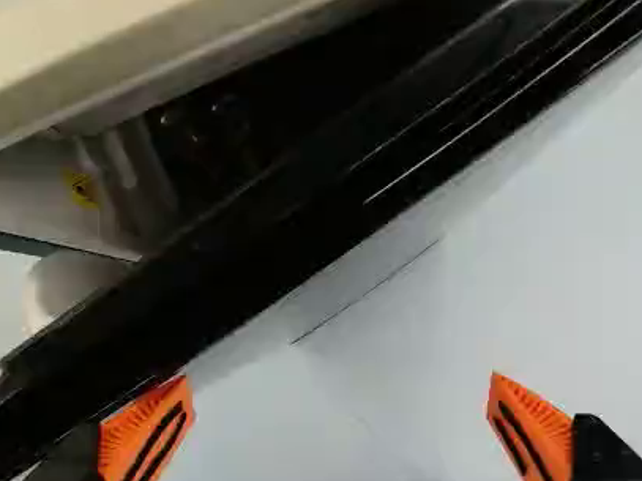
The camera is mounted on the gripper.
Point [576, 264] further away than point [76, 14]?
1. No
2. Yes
2
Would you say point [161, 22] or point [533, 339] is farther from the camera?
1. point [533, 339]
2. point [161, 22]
1
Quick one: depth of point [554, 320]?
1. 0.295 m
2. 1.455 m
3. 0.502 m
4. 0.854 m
4
